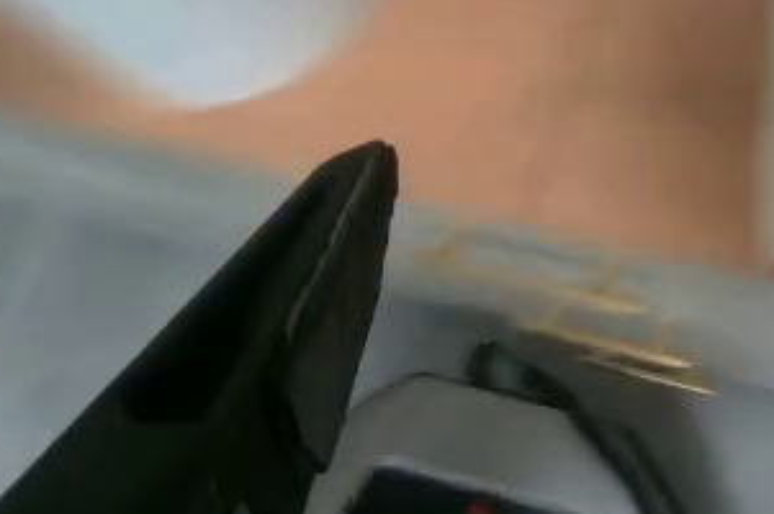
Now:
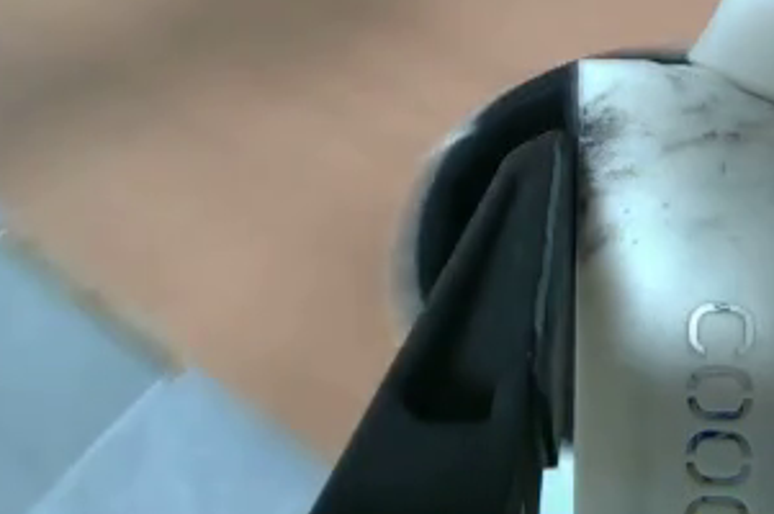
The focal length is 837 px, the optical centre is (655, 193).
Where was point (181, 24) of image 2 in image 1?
out of view
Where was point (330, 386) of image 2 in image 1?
out of view
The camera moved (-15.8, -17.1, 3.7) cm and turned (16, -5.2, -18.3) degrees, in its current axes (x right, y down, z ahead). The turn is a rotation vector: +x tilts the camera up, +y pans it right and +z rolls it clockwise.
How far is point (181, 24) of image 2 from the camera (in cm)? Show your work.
Same point in image 1: out of view, so can't triangulate
Depth by eye ≈ 65.8 cm
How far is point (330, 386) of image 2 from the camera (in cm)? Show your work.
Same point in image 1: out of view, so can't triangulate
Depth by eye ≈ 45.2 cm
